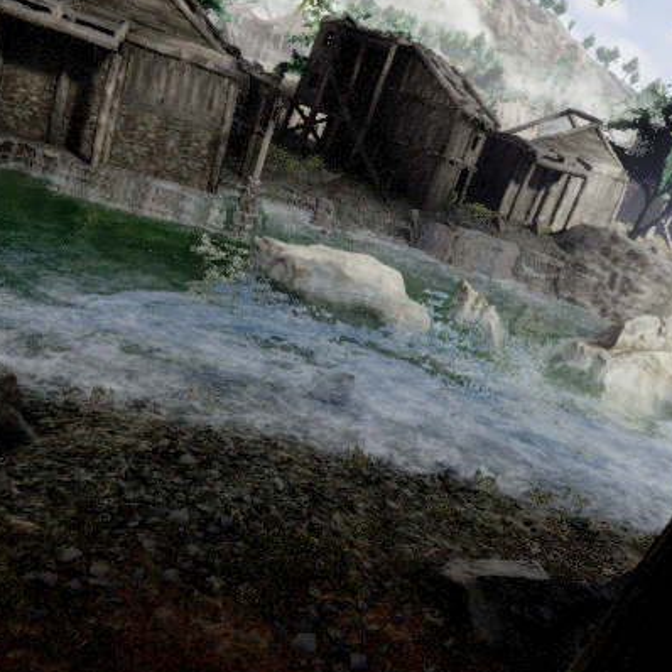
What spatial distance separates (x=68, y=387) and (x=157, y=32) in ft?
65.3

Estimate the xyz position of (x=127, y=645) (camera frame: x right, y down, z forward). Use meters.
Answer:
(-1.54, 2.27, 3.99)

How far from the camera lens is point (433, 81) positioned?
3443 centimetres

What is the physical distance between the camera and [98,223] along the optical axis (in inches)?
768

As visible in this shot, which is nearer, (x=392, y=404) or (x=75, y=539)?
(x=75, y=539)

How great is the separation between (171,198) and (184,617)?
20845 millimetres

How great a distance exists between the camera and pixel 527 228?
3893 centimetres

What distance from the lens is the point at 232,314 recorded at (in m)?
15.6

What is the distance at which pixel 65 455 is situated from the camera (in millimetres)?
6489

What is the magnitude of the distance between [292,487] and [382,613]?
7.93ft

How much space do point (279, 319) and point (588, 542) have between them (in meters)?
10.4

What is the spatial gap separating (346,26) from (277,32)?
137ft

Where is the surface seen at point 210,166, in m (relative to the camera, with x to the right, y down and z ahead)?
(-6.00, -8.10, 25.26)

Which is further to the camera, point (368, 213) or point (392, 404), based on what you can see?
point (368, 213)

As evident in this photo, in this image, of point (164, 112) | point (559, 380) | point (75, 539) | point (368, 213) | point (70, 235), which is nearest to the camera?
point (75, 539)

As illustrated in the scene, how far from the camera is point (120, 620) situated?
13.9 ft

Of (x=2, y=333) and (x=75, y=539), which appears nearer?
(x=75, y=539)

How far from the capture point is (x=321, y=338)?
52.8 ft

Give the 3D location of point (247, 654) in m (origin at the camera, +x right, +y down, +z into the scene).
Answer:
(-0.69, 2.47, 4.26)

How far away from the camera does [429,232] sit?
3311 centimetres

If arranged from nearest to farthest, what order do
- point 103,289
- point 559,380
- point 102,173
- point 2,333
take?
point 2,333 < point 103,289 < point 559,380 < point 102,173

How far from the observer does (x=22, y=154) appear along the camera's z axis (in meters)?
21.8

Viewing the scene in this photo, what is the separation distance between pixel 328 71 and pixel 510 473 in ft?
110
